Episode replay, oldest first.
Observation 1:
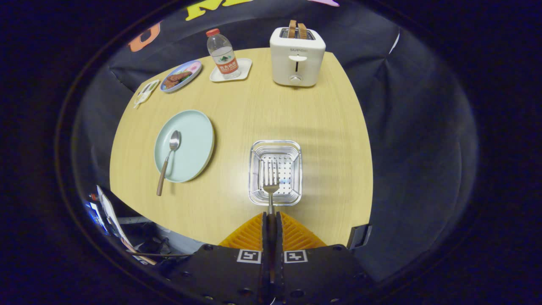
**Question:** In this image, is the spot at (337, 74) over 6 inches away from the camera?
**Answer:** yes

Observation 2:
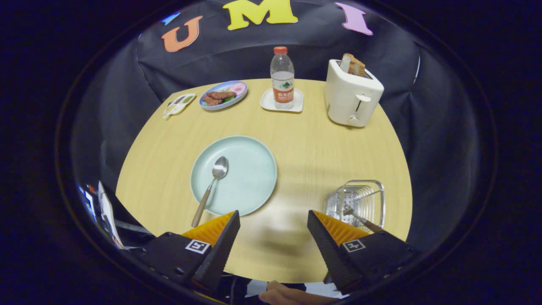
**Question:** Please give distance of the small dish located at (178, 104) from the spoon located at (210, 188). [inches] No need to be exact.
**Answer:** 21 inches

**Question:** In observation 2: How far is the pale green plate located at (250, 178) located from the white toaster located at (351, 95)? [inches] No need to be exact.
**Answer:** 13 inches

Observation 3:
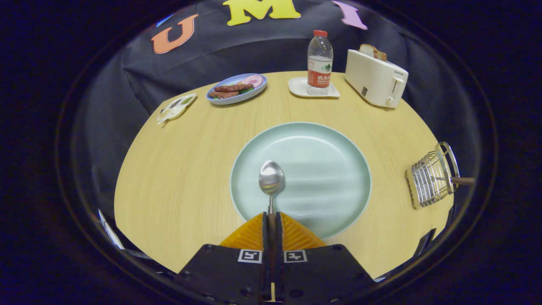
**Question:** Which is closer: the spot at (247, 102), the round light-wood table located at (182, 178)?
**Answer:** the round light-wood table located at (182, 178)

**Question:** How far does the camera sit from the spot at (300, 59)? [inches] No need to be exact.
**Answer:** 19 inches

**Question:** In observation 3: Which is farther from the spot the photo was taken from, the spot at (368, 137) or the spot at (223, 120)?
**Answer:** the spot at (223, 120)

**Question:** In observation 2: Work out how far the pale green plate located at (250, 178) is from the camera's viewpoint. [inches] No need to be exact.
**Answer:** 12 inches

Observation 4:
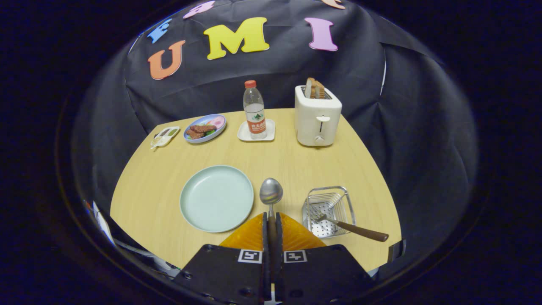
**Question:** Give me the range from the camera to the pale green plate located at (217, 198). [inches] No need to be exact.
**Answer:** 12 inches

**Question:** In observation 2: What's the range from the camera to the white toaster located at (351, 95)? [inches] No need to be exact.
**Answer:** 10 inches

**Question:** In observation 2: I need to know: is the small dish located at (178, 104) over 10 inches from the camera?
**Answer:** yes

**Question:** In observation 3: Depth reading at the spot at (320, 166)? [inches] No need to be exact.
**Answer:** 8 inches

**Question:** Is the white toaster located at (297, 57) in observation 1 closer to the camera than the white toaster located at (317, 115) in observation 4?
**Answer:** yes

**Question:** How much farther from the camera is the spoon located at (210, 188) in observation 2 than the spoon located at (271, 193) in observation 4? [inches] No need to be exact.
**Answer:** 4 inches

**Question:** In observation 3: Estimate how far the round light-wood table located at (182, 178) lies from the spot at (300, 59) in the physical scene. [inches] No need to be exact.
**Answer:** 28 inches

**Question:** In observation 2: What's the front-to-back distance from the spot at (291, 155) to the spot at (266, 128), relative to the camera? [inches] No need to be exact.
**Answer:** 2 inches

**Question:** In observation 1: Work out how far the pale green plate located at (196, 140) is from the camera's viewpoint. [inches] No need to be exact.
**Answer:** 12 inches

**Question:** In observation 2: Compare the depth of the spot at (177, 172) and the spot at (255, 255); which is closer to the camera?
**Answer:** the spot at (255, 255)

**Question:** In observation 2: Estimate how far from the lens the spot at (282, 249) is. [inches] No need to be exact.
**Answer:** 8 inches

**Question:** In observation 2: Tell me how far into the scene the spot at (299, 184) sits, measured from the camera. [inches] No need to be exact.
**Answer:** 11 inches

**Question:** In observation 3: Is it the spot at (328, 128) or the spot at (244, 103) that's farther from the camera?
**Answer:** the spot at (244, 103)

